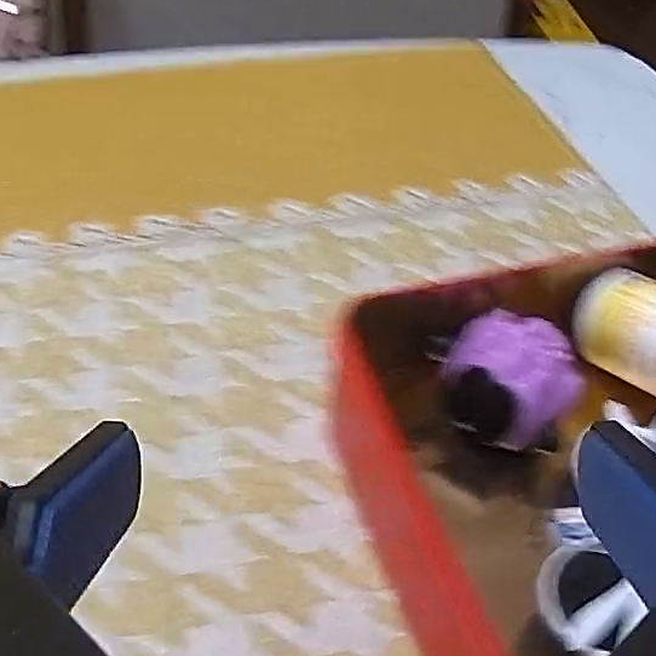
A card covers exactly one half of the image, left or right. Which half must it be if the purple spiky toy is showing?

Left

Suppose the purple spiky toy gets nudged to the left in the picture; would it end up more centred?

Yes

